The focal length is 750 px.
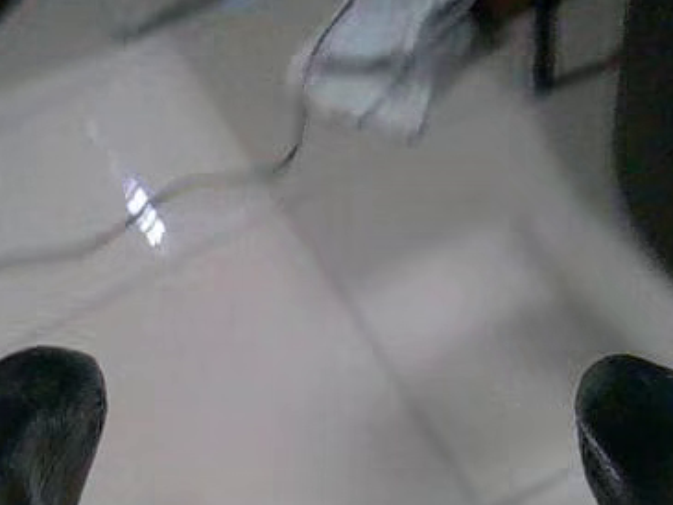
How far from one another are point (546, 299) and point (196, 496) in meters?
0.494

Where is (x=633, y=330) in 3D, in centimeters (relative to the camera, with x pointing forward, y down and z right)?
(90.5, 9.4, 34.8)

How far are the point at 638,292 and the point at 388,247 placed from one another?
1.046 feet

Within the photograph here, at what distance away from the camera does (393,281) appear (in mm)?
1007

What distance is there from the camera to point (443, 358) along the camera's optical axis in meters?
0.926

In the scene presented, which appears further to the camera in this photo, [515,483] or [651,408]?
[515,483]

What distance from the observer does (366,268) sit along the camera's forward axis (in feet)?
3.383

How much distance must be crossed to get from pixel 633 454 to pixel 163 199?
1.151 m

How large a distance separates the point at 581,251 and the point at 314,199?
0.382m

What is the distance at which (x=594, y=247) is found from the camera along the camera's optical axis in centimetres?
97.8

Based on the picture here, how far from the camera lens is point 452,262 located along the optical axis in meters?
1.006

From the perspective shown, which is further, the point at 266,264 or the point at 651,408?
the point at 266,264

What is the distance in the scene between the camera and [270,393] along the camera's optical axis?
0.943m

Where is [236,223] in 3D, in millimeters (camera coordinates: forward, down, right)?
(1129, -42, -151)

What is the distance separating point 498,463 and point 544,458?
1.98 inches

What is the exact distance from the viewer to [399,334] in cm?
95.7

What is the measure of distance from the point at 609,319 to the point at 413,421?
26.3cm

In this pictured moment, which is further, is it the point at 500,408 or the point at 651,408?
the point at 500,408

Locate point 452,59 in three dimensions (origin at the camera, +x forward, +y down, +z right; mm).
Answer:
(1238, -304, 182)

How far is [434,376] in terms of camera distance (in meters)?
0.916

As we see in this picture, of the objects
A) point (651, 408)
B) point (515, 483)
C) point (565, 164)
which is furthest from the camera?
point (565, 164)

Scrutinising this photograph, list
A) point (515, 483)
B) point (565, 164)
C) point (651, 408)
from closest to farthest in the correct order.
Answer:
point (651, 408) → point (515, 483) → point (565, 164)

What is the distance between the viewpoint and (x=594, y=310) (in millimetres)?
927
